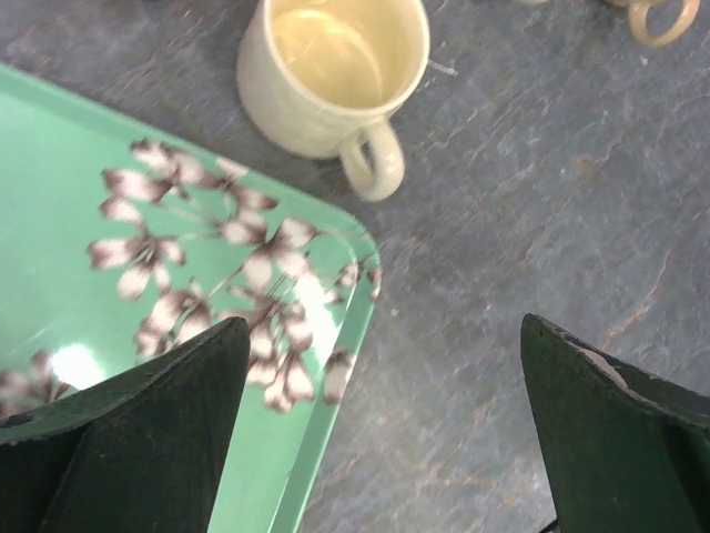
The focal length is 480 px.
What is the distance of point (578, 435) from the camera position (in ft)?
0.331

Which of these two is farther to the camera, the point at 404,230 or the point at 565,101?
the point at 565,101

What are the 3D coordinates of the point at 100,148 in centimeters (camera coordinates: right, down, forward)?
(-14.6, -6.8, 28.6)

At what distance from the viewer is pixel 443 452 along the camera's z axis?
14.09 inches

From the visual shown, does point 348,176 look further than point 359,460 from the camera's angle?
No

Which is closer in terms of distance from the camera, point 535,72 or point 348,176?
point 348,176

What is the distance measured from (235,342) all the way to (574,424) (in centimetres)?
9.0

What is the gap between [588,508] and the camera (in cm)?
9.6

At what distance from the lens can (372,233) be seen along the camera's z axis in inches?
13.41

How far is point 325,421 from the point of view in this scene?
0.315m

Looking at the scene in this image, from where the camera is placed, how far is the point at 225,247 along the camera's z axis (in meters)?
0.306

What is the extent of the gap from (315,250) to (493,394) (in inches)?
7.15

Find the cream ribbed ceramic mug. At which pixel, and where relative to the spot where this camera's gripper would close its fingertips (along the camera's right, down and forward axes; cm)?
[338, 78], offset (-1.9, -14.7, 17.8)

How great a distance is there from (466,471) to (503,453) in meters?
0.035

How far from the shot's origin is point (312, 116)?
25.5 cm

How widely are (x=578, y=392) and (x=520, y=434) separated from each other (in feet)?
1.021

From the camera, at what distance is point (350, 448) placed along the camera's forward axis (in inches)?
13.23

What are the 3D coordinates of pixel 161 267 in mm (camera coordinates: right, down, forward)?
(-115, 0, 295)
